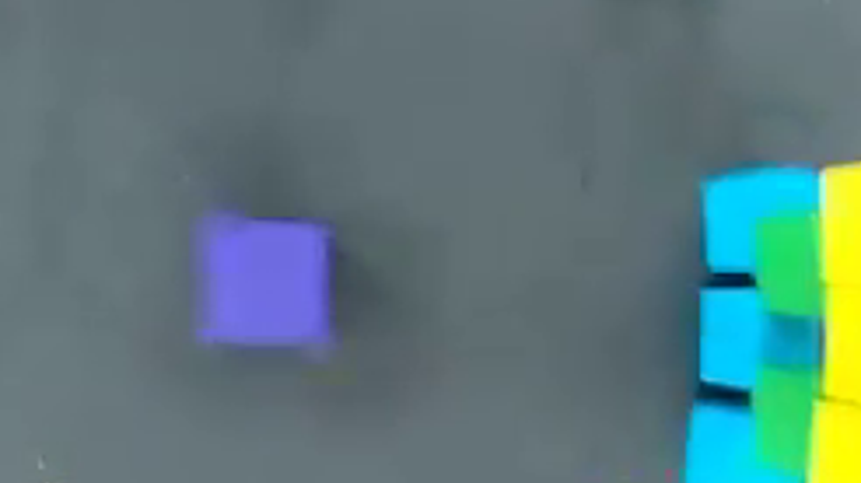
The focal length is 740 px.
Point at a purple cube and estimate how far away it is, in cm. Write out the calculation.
Pixel: (260, 271)
Edge pixels: (201, 281), (327, 281)
Size in the image = 327 - 201 = 126 px
Physical size: about 3.0 cm
Depth = focal length * physical size / size in the image = 740 * 3.0 / 126 = 17.6 cm
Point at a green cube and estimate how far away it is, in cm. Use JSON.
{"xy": [789, 271], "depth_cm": 18.4}
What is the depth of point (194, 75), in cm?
20.9
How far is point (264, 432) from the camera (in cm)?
20.5
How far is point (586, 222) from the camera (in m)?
0.22
